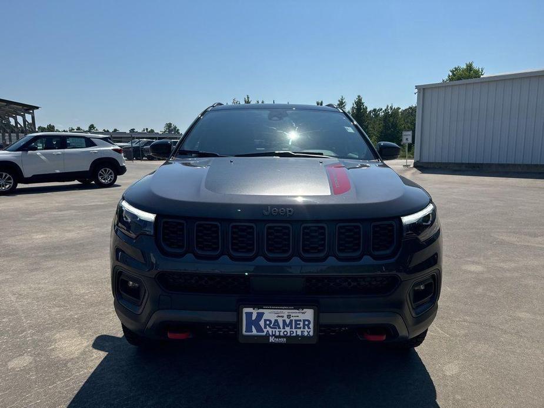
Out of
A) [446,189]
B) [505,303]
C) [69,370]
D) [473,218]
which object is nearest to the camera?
[69,370]

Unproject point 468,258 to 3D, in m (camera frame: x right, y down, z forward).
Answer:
(2.32, 0.64, 4.92)

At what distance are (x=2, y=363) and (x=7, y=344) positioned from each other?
0.84 ft

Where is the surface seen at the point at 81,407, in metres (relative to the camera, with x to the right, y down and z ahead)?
(-0.95, 1.01, 2.07)

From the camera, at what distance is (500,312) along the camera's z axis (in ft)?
10.9

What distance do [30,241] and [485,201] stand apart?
9.33 m

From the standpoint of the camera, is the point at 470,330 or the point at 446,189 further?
the point at 446,189

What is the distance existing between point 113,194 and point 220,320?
10005 millimetres

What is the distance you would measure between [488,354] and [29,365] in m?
2.82

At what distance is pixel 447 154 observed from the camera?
2016 centimetres

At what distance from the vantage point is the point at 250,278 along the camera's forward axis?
75.5 inches

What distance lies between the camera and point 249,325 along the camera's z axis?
1931 mm

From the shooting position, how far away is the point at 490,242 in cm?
570

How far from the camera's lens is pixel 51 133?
39.2ft

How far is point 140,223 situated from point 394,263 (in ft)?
4.07

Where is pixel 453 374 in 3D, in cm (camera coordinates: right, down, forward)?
(105, 99, 242)

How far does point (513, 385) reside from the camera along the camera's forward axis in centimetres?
230

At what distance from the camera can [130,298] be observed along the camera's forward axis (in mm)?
2094

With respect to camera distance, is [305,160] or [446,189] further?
[446,189]

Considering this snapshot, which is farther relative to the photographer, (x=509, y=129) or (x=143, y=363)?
(x=509, y=129)

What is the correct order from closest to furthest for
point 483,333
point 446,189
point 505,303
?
point 483,333 < point 505,303 < point 446,189

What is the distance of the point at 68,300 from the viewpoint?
3.51 metres

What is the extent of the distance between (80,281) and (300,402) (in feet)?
8.98
